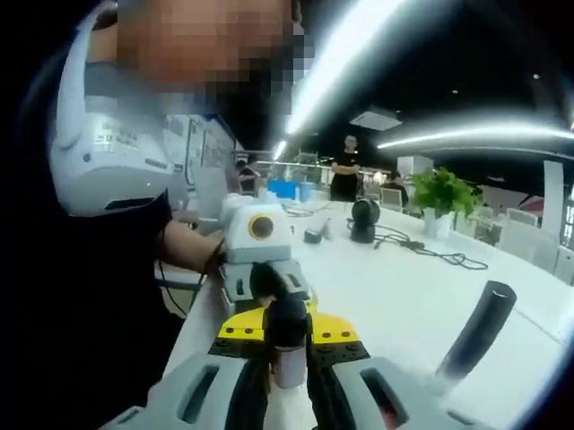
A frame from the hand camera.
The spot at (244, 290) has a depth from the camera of 16 centimeters.
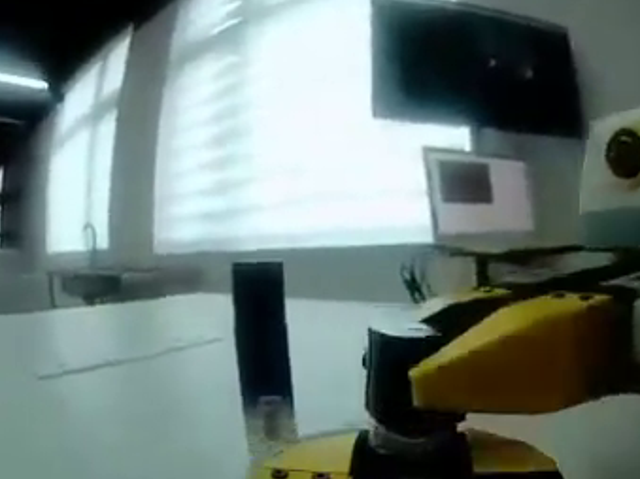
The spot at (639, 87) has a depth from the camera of 87 centimeters.
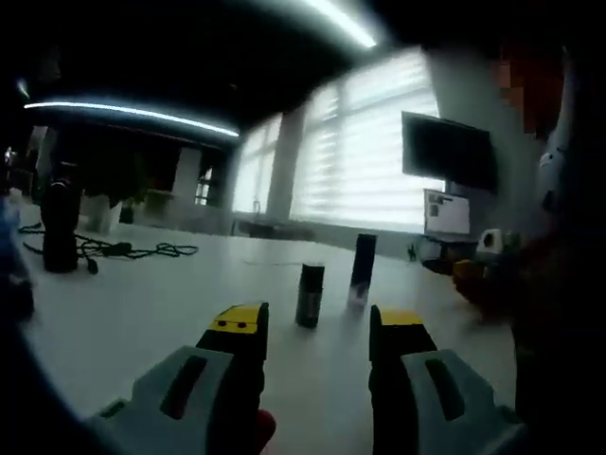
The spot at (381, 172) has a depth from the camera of 154 centimeters.
